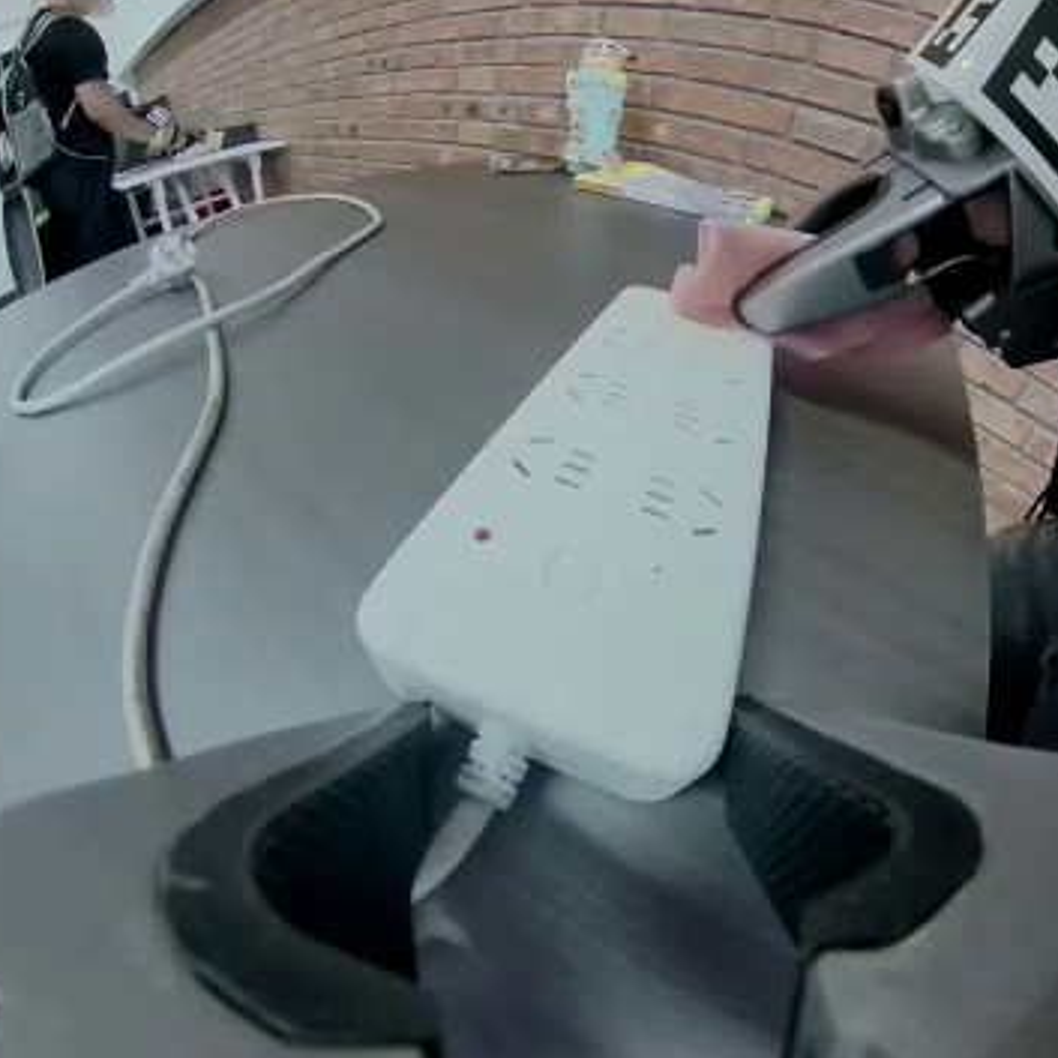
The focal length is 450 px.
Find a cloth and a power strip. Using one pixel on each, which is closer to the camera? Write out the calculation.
Cloth: pixel (735, 253), depth ≈ 18.7 cm
Power strip: pixel (567, 600), depth ≈ 9.9 cm
Comparison: 9.9 < 18.7
Closer to the camera: power strip
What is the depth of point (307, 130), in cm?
117.1
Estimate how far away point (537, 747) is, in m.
0.088
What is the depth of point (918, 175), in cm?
14.0
